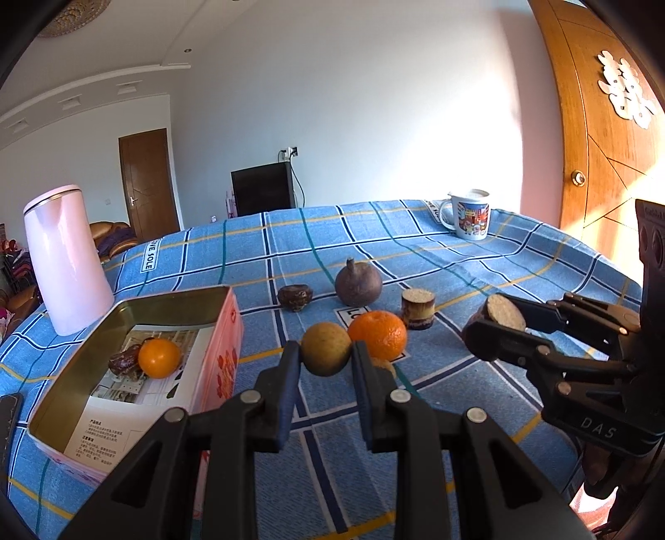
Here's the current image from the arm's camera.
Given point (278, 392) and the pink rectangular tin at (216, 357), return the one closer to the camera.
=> point (278, 392)
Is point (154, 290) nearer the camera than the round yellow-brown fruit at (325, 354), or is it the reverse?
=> the round yellow-brown fruit at (325, 354)
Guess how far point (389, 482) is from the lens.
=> approx. 0.102 m
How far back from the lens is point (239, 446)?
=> approx. 0.056 m
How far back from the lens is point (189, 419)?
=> approx. 0.066 m
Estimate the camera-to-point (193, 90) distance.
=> approx. 2.316 m
